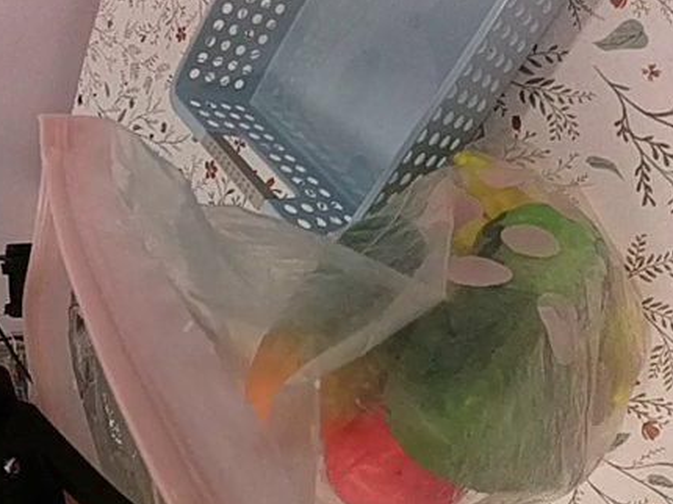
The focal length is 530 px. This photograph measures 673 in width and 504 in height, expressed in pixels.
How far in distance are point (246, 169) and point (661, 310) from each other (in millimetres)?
278

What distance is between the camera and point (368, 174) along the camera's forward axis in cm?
38.9

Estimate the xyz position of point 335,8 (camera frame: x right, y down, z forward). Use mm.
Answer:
(3, -194, 397)

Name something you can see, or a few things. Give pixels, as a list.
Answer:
- zipper strip (115,316)
- green melon (498,348)

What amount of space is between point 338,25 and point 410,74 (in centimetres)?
8.0

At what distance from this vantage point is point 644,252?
27.5 cm

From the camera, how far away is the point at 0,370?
0.471 ft

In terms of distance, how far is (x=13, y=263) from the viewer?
53.1cm

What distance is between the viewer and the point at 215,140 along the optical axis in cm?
36.7

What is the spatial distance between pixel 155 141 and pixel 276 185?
0.258 m

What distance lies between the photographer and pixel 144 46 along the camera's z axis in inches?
22.49

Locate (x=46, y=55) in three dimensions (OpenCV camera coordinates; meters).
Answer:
(-0.418, -0.293, 0.666)

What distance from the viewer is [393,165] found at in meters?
0.279

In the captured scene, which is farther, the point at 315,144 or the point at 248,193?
the point at 315,144

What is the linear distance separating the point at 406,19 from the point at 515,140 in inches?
4.77

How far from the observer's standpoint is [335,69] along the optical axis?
40.2cm

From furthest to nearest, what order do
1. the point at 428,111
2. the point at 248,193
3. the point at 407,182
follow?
the point at 248,193
the point at 407,182
the point at 428,111

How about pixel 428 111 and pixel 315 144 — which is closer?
pixel 428 111
